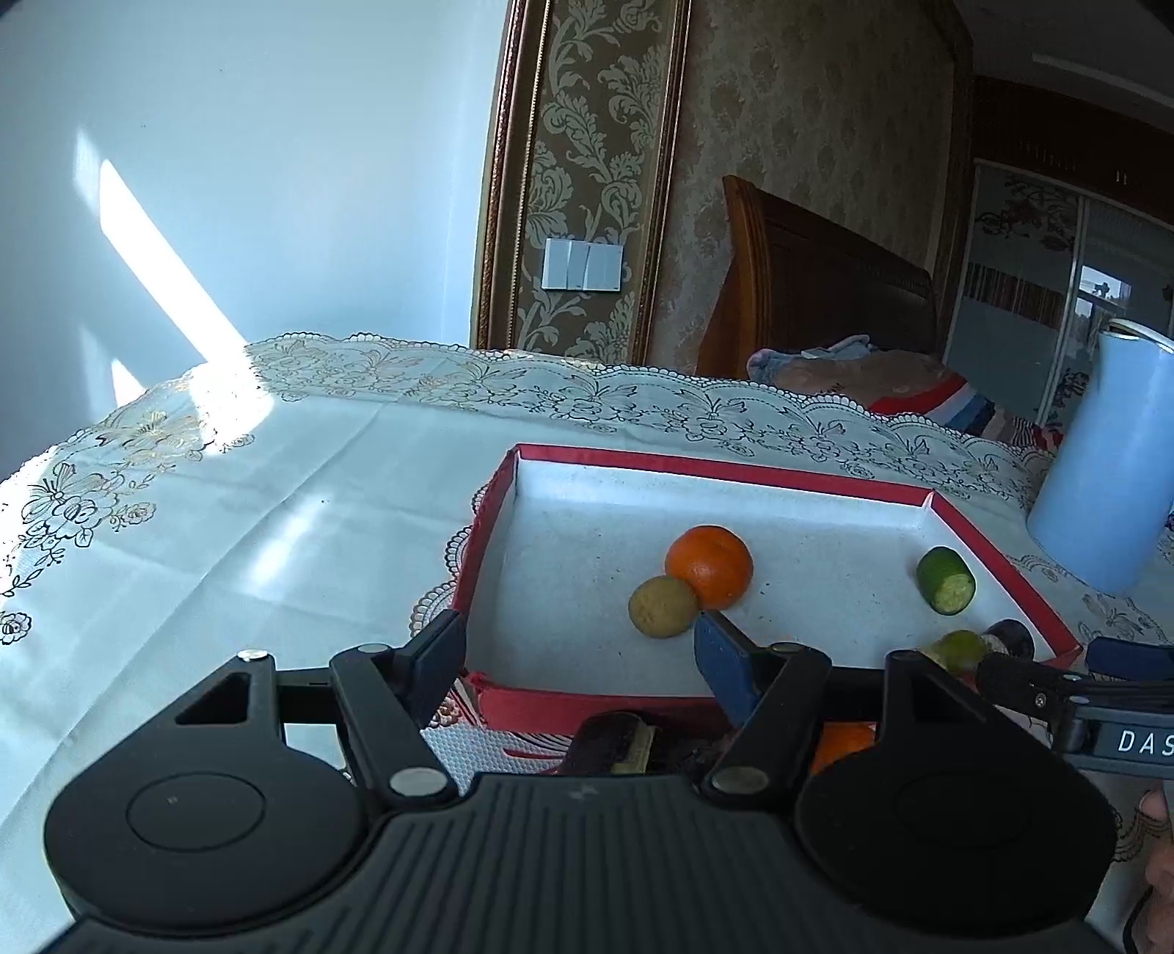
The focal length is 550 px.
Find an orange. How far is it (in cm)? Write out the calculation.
Position in the image: (706, 558)
Endpoints: (682, 535), (742, 594)
Apparent span = √((742 − 682)² + (594 − 535)²) = 84 px
Actual span ≈ 4.2 cm
Depth = focal length × actual span ÷ apparent span = 550 × 4.2 ÷ 84 = 27.5 cm
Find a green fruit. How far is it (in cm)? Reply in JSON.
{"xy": [943, 577], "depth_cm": 26.8}
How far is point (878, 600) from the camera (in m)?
0.28
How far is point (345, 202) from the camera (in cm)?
69.1
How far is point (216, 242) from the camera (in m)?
0.60
